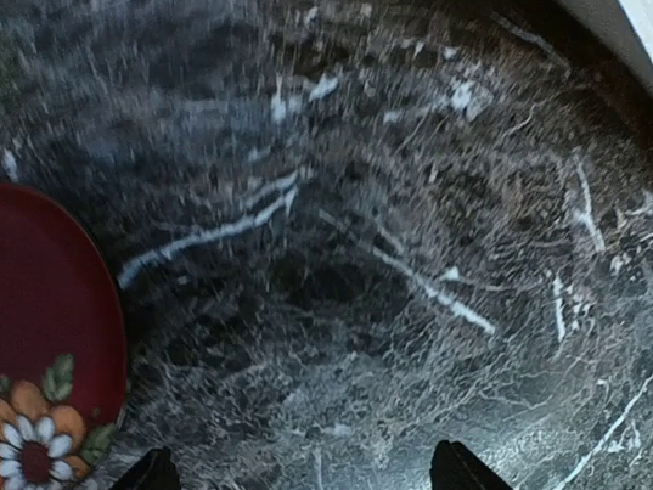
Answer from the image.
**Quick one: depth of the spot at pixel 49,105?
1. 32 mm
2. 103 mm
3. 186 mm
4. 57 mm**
3

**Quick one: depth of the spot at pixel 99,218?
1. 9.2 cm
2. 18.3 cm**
2

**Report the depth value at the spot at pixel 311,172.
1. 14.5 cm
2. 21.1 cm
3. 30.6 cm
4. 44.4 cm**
2

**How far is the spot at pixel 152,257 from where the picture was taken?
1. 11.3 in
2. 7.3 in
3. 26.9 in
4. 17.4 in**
2

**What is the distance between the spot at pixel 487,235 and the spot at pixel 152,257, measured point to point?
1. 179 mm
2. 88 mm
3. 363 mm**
1

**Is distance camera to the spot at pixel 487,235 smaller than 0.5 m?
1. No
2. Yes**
2

